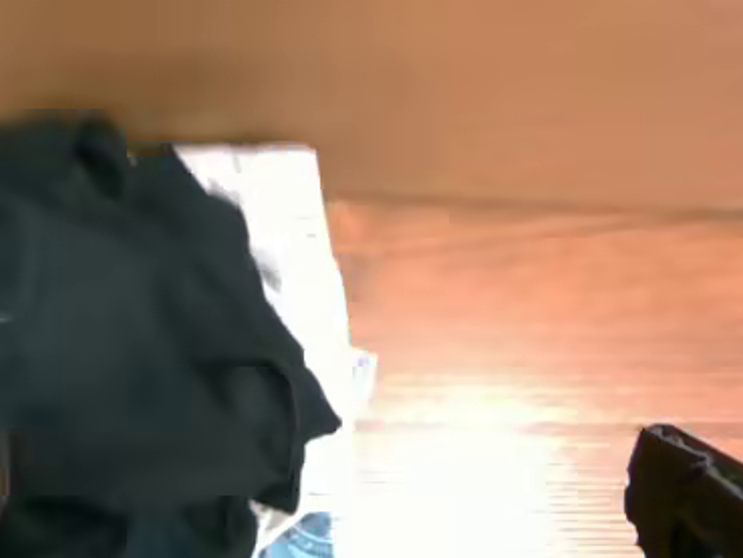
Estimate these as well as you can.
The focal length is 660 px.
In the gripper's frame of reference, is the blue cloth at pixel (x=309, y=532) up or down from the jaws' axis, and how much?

Offset is 23.6 cm down.

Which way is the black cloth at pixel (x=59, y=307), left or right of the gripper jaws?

Left, I think.

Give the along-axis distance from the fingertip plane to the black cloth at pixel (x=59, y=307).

Something like 17.1 cm.

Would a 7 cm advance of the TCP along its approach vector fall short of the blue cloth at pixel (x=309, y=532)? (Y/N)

Y

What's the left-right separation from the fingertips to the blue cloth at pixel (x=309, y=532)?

Estimate: 0.7 cm left.

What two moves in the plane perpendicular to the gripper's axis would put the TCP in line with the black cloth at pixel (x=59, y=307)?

It's 11.6 cm left and 9.2 cm down in the gripper's frame.

